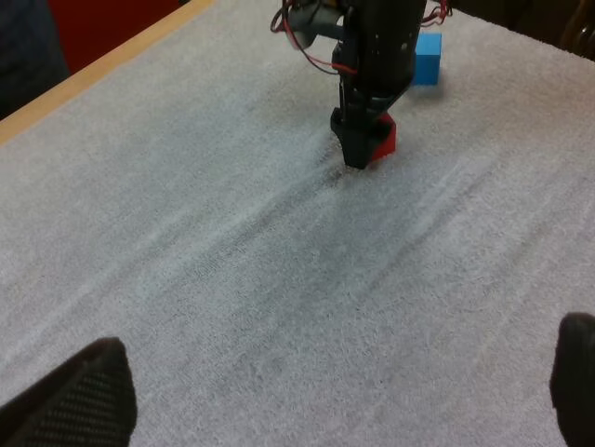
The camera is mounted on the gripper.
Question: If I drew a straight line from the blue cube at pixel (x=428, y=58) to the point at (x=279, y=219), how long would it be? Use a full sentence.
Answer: As the crow flies, the blue cube at pixel (x=428, y=58) to the point at (x=279, y=219) is 242 mm.

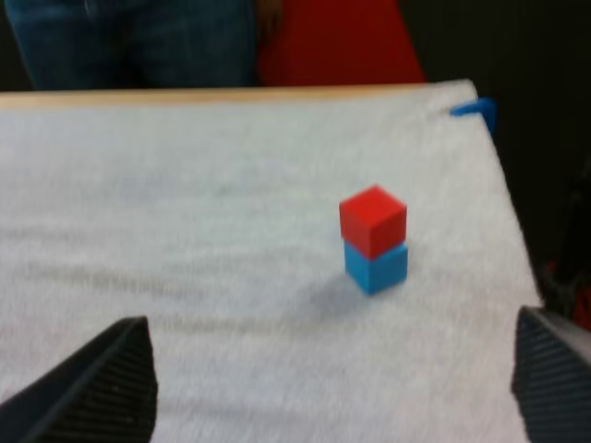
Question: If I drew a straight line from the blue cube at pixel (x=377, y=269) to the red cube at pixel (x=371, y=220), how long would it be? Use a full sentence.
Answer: As the crow flies, the blue cube at pixel (x=377, y=269) to the red cube at pixel (x=371, y=220) is 46 mm.

